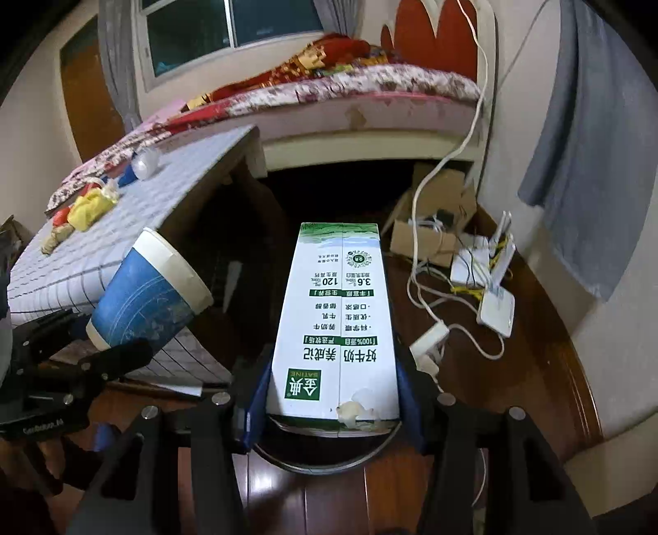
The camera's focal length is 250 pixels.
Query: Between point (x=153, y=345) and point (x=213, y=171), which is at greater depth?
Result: point (x=213, y=171)
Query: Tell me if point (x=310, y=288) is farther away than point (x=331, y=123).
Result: no
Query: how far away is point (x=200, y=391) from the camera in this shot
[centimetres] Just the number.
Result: 43.2
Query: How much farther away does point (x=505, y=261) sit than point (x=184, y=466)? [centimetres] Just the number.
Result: 17.5
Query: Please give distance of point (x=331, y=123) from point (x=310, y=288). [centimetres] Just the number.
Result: 67.1
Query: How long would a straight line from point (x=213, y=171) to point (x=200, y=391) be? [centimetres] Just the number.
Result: 41.0
